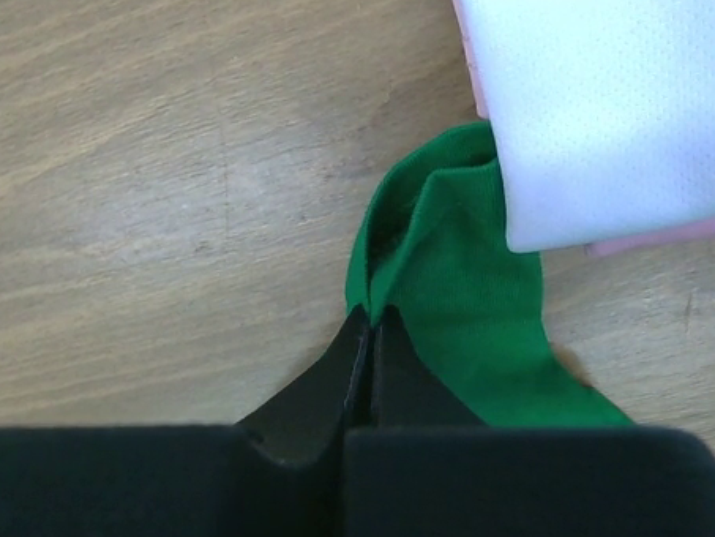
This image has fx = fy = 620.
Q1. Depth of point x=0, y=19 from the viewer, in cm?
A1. About 18.4cm

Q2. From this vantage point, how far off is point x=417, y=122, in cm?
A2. About 16.8cm

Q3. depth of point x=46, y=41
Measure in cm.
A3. About 18.3cm

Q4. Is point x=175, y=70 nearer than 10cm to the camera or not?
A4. No

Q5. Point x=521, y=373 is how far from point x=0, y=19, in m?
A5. About 0.183m

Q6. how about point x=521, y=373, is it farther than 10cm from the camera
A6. Yes

